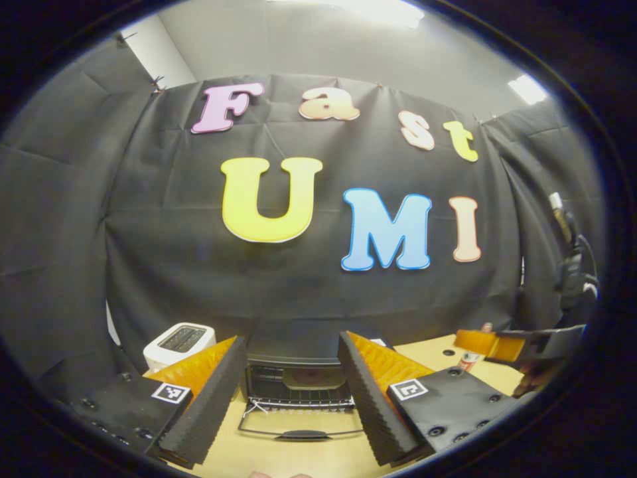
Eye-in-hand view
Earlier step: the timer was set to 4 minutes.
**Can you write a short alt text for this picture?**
A fisheye view past two gripper fingers shows a table in front of a dark curtain with colourful letters.

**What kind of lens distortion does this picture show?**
Fisheye, with dark rounded edges

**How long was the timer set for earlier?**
4 minutes

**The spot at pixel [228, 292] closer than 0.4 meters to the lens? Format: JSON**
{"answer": false}

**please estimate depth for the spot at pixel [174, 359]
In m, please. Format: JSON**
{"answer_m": 0.309}

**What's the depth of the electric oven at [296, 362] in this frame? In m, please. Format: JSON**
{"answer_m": 0.350}

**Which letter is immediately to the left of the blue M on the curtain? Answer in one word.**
U

